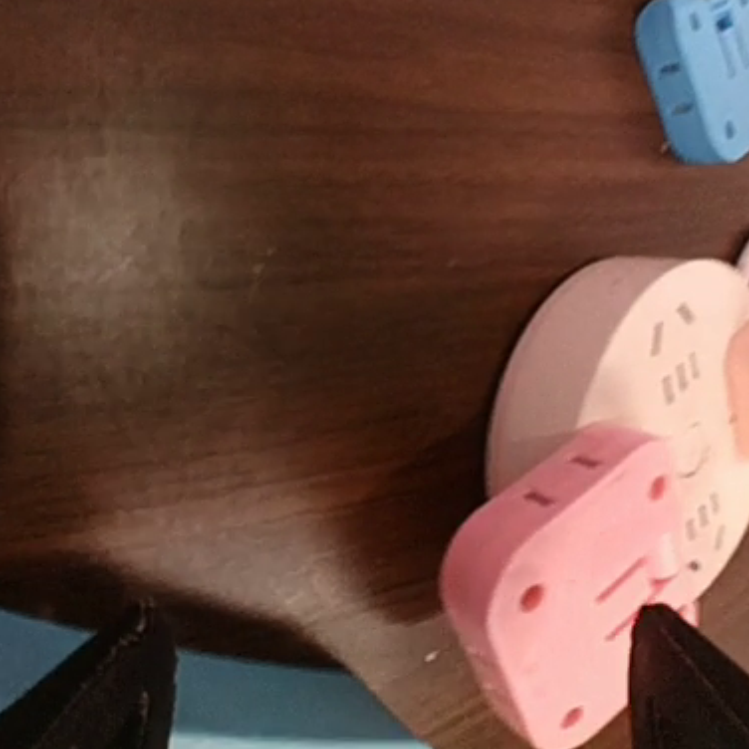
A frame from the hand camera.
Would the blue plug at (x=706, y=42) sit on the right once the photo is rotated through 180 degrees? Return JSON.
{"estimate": "no"}
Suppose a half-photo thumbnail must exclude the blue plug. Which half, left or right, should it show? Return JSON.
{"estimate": "left"}
